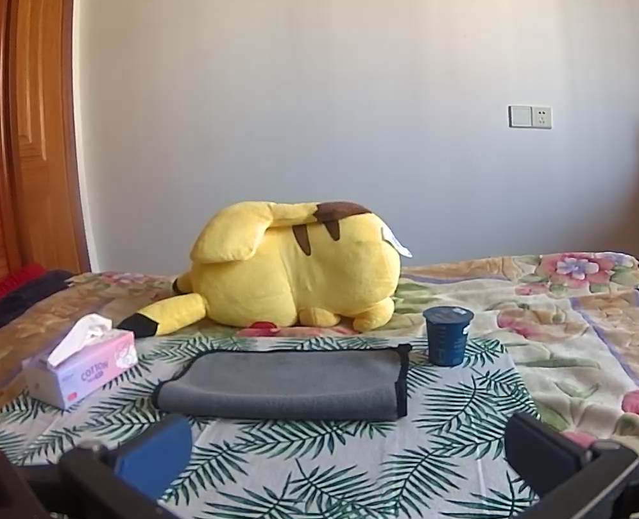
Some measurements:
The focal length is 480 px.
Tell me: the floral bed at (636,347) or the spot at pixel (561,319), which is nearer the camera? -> That would be the floral bed at (636,347).
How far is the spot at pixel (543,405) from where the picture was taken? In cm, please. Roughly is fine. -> 50 cm, roughly.
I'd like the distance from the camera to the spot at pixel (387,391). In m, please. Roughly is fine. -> That's 0.48 m.
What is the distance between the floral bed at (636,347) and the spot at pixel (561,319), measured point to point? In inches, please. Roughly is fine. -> It's about 6 in.
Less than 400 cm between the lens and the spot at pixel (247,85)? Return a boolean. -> true
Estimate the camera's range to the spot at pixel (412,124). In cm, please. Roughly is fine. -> It's roughly 171 cm from the lens.
